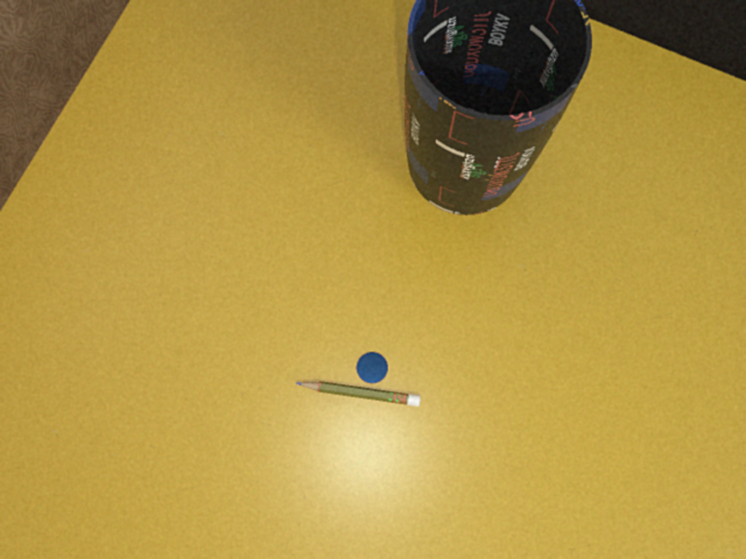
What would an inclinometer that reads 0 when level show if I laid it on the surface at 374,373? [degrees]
0 deg
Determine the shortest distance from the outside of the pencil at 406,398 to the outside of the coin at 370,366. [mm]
5 mm
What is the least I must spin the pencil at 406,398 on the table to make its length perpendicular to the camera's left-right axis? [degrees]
82 deg
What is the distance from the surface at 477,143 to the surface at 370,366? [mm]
210 mm
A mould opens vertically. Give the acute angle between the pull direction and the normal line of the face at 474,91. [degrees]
86 deg
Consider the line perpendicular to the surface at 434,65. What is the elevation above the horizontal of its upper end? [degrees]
3 deg
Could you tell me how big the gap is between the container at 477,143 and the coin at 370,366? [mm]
131 mm
